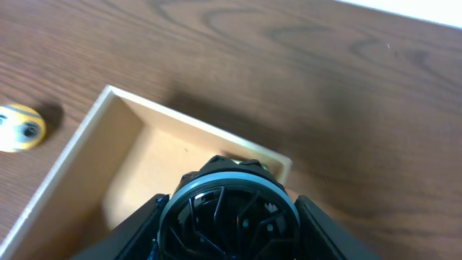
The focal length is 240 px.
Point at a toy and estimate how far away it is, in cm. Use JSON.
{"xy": [23, 128], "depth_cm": 27.1}
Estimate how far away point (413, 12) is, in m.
0.371
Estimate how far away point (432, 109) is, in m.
0.328
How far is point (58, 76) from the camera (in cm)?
34.3
